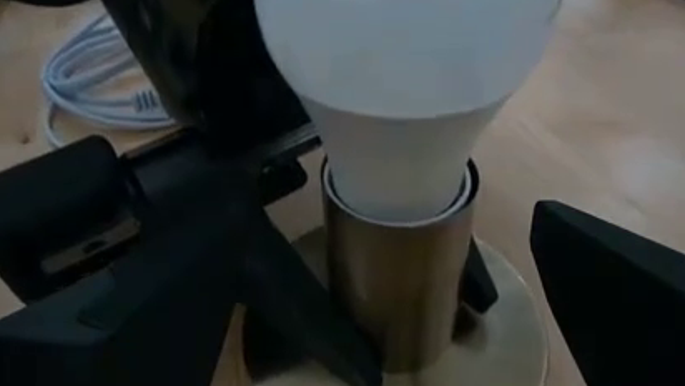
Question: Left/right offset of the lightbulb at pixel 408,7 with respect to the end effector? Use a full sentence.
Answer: The left-right offset of the lightbulb at pixel 408,7 with respect to the end effector is 0.2 centimetres right.

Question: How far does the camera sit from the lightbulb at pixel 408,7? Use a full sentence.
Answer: The distance from the camera to the lightbulb at pixel 408,7 is 9.1 centimetres.

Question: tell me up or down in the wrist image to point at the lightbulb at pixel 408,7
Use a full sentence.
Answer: The gripper, to aim squarely at the lightbulb at pixel 408,7, must move in the image up.

